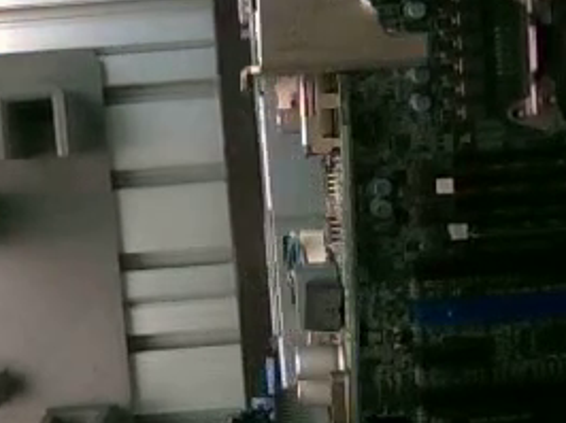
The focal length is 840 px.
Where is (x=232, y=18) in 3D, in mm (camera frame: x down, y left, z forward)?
(-86, 22, 371)

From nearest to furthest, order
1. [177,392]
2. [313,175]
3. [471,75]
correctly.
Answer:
1. [313,175]
2. [471,75]
3. [177,392]

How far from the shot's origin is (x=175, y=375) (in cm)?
40.5

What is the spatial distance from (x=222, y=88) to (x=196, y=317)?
11.1 centimetres

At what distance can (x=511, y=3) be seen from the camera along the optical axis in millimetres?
374

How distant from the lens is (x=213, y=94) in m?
0.391

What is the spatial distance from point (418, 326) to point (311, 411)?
248mm

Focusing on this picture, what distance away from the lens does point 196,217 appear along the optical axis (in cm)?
39.8

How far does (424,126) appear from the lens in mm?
379

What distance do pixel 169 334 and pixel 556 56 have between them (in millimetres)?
221

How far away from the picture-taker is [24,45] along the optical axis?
1.273 ft

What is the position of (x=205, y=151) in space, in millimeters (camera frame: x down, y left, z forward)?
(-28, 37, 394)

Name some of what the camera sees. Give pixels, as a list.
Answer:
- gpu (313,319)

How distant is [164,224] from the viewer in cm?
39.8

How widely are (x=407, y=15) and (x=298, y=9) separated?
0.817 ft

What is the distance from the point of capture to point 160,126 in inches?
15.47

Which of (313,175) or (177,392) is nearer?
(313,175)

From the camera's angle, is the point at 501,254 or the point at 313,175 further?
the point at 501,254
